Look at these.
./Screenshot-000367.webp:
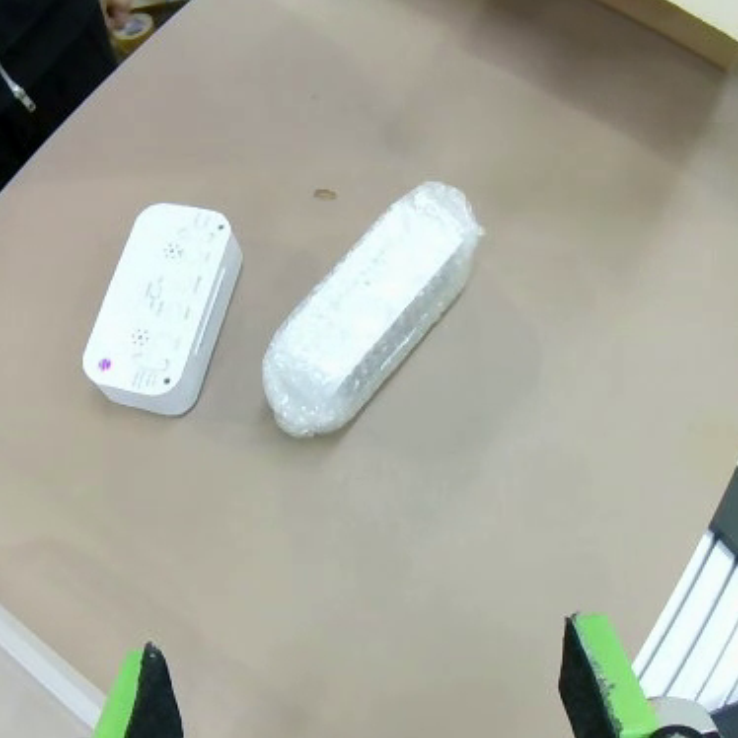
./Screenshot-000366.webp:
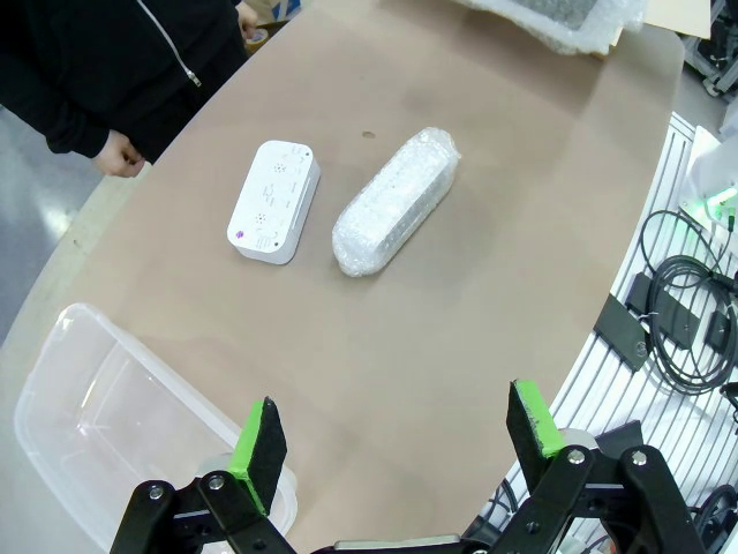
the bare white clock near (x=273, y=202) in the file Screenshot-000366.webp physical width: 8 cm
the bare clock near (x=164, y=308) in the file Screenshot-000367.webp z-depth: 45 cm
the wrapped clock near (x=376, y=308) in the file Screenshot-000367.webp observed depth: 40 cm
